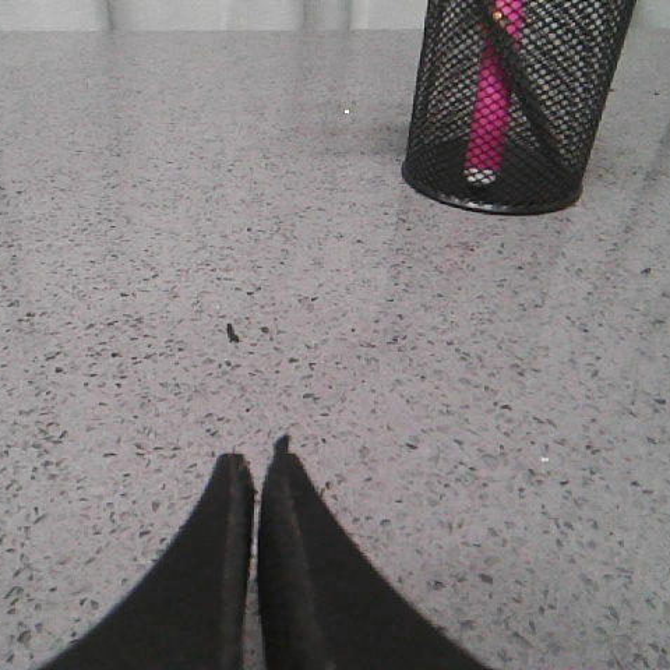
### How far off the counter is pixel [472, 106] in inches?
Approx. 1.7 inches

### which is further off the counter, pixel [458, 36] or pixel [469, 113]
Pixel [458, 36]

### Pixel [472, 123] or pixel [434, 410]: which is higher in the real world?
Pixel [472, 123]

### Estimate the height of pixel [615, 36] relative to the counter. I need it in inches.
Approx. 2.8 inches

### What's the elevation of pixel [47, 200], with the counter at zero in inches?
Approx. 0.0 inches

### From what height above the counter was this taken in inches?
Approx. 5.2 inches

